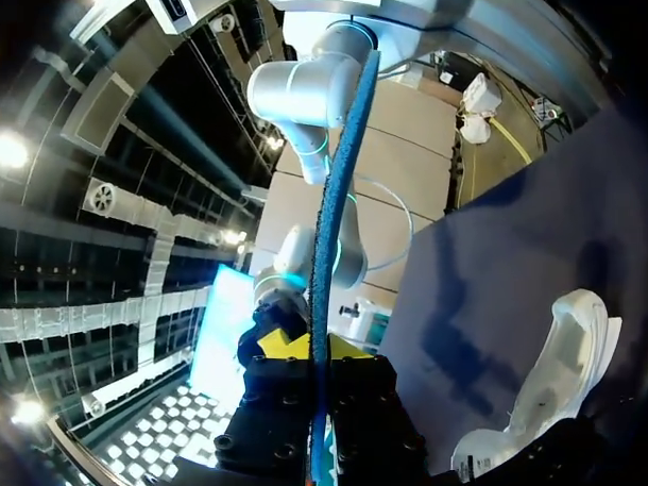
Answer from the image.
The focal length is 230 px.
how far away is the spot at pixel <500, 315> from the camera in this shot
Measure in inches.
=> 11.7 inches
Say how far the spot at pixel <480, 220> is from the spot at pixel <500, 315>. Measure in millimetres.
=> 256 millimetres
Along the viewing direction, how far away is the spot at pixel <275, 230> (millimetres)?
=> 2198 millimetres
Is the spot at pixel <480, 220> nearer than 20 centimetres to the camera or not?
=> no
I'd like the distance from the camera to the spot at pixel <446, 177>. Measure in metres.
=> 2.164 metres
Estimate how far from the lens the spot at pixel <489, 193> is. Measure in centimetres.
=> 44.0 centimetres
